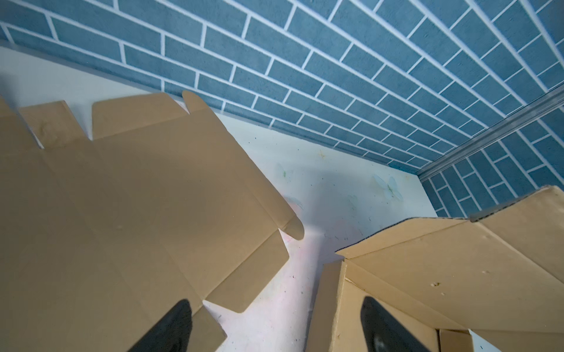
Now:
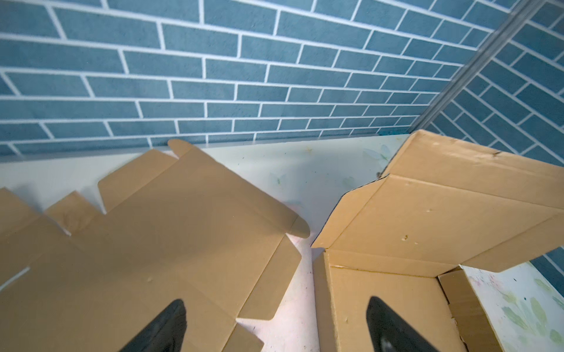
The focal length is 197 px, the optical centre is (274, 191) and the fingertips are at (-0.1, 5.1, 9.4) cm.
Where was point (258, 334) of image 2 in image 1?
[222, 324]
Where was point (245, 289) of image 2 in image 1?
[221, 271]
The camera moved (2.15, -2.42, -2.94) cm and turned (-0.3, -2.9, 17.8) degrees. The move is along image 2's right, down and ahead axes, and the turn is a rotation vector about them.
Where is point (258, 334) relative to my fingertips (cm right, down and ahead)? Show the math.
In image 1: (222, 324)
Lens distortion: small, but non-square pixels can throw off triangulation
Depth by eye ≈ 28.9 cm
Right of the camera ≈ -2.3 cm
Down from the camera ≈ 19.4 cm
Offset = (right, down, depth) - fingertips = (-2.3, 19.4, 28.9) - (-0.1, 5.1, 9.4) = (-2.2, 14.3, 19.5) cm
Is that point where the fingertips would close? no
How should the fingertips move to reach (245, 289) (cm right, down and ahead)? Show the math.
In image 1: (221, 271)
Lens distortion: small, but non-square pixels can throw off triangulation
Depth by eye ≈ 31.7 cm
Right of the camera ≈ -4.7 cm
Down from the camera ≈ 14.5 cm
Offset = (right, down, depth) - fingertips = (-4.7, 14.5, 31.7) - (-0.1, 5.1, 9.4) = (-4.6, 9.4, 22.3) cm
Is that point where the fingertips would close? no
